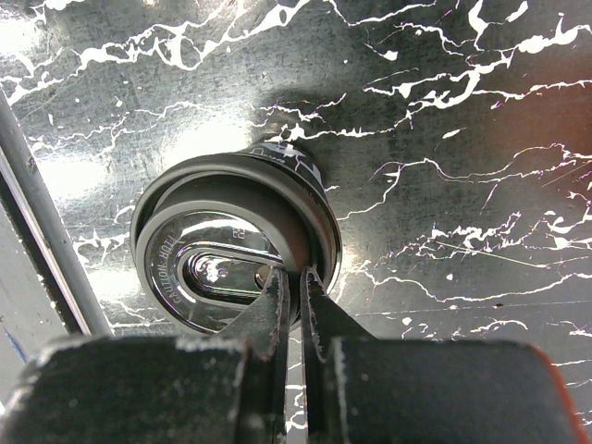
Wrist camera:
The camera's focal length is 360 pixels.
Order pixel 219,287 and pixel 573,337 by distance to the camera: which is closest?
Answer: pixel 219,287
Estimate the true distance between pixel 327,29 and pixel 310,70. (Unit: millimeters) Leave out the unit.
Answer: 24
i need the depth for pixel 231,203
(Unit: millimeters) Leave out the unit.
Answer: 128
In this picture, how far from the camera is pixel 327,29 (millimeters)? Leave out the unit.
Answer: 206
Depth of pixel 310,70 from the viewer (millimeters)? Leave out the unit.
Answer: 217
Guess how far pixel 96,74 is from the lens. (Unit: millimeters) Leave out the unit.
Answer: 233
